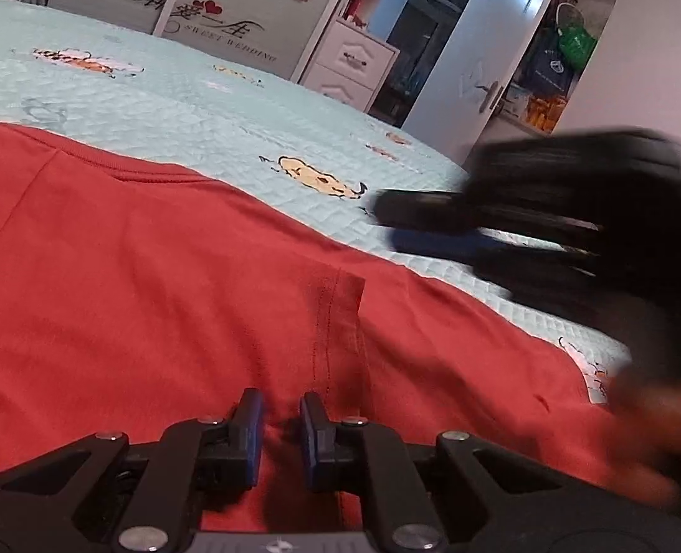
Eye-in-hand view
Q: In this picture, how far from the camera is pixel column 417, row 53 (m)? Format: JSON
A: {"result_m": 4.36}
Q: In this picture, how far from the camera is pixel column 430, row 9 (m)? Format: JSON
A: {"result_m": 4.30}
Q: In this picture, how far from the camera is pixel column 581, row 109 (m)? Format: JSON
A: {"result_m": 2.25}
Q: In this picture, how far from the camera is pixel column 248, row 20 (m)? Format: JSON
A: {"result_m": 1.83}
Q: In this picture, how far from the camera is pixel column 529, row 73 (m)? Format: JSON
A: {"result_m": 2.49}
